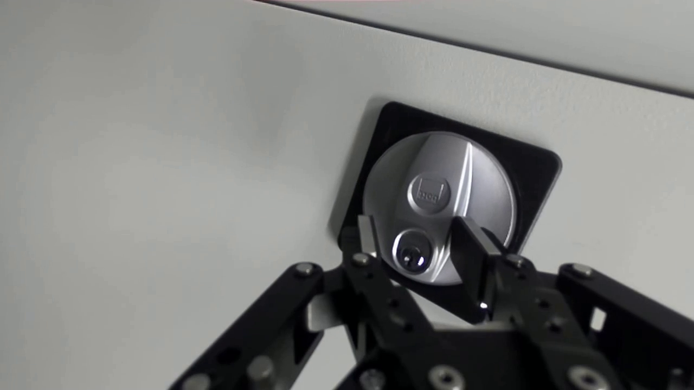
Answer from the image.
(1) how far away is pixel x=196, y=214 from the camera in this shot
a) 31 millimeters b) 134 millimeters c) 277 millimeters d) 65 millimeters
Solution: c) 277 millimeters
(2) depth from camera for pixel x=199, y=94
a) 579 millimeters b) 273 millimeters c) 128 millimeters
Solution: b) 273 millimeters
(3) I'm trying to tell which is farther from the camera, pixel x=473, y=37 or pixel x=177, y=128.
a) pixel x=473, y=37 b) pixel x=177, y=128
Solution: b) pixel x=177, y=128
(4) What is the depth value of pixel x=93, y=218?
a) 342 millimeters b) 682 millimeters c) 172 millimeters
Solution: a) 342 millimeters
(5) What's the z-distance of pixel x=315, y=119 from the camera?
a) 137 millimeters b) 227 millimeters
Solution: b) 227 millimeters
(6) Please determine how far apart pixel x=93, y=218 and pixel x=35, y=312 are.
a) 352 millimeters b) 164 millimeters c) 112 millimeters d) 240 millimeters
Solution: b) 164 millimeters
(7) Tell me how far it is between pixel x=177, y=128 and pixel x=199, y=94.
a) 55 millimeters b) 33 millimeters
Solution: b) 33 millimeters
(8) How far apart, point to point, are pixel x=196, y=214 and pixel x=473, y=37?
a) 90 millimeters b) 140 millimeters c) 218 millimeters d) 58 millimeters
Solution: c) 218 millimeters
